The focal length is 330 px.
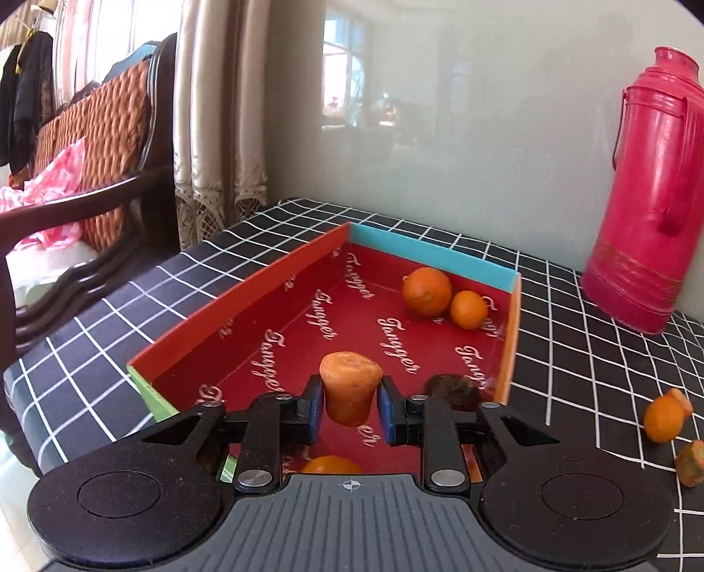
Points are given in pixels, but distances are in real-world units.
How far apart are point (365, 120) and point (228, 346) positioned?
1.443ft

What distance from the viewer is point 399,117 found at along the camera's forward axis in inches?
17.83

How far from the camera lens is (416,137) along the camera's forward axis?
0.456 meters

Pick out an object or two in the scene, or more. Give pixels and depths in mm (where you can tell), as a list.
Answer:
- dark wooden chair (88, 194): 404 mm
- tall pink thermos (647, 189)
- dark brown fruit (453, 390): 182 mm
- red box (247, 304): 208 mm
- orange carrot chunk (350, 387): 124 mm

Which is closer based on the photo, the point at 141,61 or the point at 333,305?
the point at 333,305

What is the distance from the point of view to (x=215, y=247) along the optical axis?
375 mm

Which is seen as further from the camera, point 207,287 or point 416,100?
point 416,100

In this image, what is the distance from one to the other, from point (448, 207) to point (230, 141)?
384 mm

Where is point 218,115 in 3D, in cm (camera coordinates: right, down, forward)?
(-22.2, -31.4, 45.0)

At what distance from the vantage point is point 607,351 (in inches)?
9.92

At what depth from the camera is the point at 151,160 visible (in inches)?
21.40

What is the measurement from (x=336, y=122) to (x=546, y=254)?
0.406 meters

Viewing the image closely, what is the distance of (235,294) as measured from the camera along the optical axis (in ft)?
0.643

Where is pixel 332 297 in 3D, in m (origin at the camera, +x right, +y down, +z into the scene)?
(-0.017, -0.006, 0.296)

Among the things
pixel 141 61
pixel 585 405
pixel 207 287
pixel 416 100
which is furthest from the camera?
pixel 141 61

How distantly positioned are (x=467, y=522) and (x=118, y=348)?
271 millimetres

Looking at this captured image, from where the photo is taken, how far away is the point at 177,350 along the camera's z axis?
161 millimetres

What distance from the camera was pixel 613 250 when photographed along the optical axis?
0.296 metres
